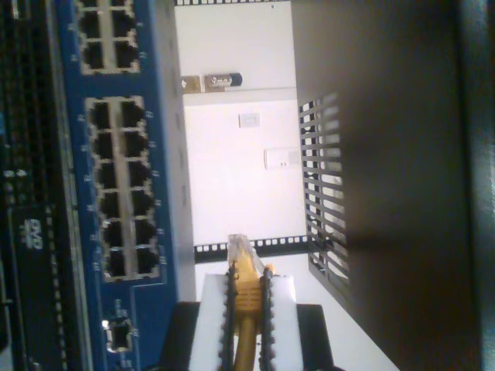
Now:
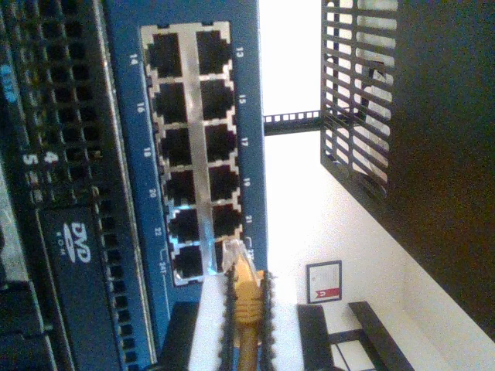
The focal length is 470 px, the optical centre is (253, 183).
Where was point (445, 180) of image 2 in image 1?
[379, 253]
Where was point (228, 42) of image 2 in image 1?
[141, 108]
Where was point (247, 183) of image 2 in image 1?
[158, 203]
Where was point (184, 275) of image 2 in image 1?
[113, 274]
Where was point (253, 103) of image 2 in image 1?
[161, 147]
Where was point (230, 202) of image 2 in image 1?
[146, 218]
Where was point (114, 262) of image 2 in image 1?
[58, 250]
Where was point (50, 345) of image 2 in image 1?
[8, 315]
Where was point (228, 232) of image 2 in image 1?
[144, 242]
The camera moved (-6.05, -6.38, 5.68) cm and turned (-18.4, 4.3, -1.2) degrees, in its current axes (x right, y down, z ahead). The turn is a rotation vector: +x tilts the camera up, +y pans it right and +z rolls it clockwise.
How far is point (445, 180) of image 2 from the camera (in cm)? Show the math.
Match in image 1: (379, 253)
Lens distortion: small
Without the rotation = (379, 253) rotated by (18.4, -4.3, 1.2) degrees = (342, 103)
Parallax in x = 342 − 445 = -103 px
Pixels from centre = 342 − 253 = 89 px
Depth = (focal length × move right − pixels from centre × move ahead) / parallax = (470 × (-6.05) − 89 × 5.68) / (-103) = (-2843.5 − 505.52) / (-103) = -3349.02 / (-103) = 32.5 cm
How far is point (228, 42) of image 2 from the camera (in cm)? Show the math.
Match in image 1: (141, 108)
Lens distortion: small
Without the rotation = (141, 108) rotated by (18.4, -4.3, 1.2) degrees = (91, -68)
Parallax in x = 91 − 228 = -137 px
Pixels from centre = 91 − 253 = -162 px
Depth = (focal length × move right − pixels from centre × move ahead) / parallax = (470 × (-6.05) − (-162) × 5.68) / (-137) = (-2843.5 − (-920.16)) / (-137) = -1923.34 / (-137) = 14.0 cm
